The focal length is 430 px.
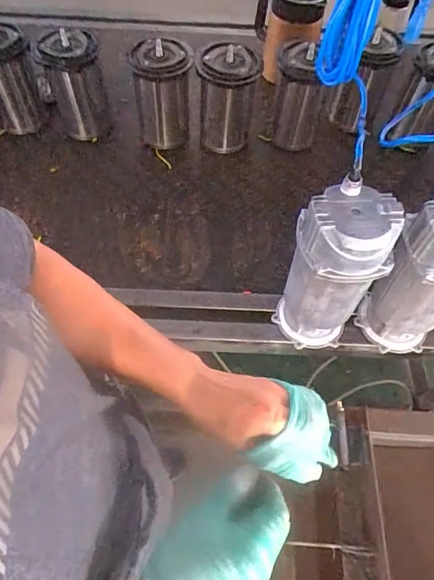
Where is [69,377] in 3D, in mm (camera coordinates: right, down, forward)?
(-119, 70, 346)

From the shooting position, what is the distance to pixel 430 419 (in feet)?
2.375

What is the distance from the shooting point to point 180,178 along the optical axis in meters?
1.026

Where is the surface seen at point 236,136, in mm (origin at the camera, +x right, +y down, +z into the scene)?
(47, -379, 1063)

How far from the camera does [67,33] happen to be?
93.7 centimetres

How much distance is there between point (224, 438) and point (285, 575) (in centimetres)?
31.7

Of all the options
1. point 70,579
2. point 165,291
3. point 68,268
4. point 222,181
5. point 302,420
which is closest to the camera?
point 70,579

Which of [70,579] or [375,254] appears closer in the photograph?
[70,579]

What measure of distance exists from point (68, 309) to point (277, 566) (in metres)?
0.476

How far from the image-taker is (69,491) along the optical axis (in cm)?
32.8

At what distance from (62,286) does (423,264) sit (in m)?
0.477

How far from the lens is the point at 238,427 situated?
0.429 meters

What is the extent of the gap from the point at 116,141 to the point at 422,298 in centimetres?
80.6

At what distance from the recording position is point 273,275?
34.31 inches

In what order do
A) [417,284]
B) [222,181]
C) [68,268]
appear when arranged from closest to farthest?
1. [68,268]
2. [417,284]
3. [222,181]

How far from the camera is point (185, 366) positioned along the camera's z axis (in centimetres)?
45.7

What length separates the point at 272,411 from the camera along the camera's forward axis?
423mm

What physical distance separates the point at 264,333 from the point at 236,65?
1.820ft

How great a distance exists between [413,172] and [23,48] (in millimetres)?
991

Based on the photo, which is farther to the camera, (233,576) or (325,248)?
(325,248)

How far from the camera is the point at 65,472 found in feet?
1.071

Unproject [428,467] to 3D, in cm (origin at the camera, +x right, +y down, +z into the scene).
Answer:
(42.0, 35.3, 85.5)

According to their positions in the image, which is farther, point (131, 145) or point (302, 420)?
point (131, 145)
